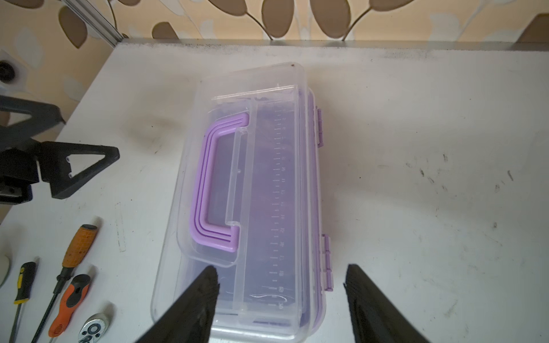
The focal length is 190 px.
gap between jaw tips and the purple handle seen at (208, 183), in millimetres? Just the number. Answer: 129
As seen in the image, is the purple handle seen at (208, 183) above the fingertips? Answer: yes
